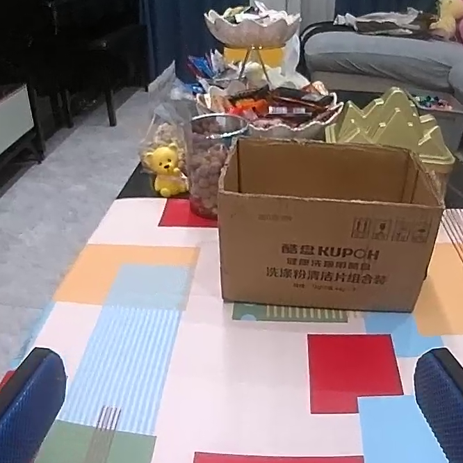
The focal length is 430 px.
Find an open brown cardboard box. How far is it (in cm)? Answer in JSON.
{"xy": [329, 236], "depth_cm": 43.2}
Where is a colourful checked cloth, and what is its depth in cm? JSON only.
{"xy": [280, 404], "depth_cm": 38.7}
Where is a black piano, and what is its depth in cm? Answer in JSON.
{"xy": [78, 35], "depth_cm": 184.6}
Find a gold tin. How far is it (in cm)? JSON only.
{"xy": [397, 125], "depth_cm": 60.7}
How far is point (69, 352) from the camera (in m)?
0.439
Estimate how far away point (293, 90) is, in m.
0.855
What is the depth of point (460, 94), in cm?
179.1
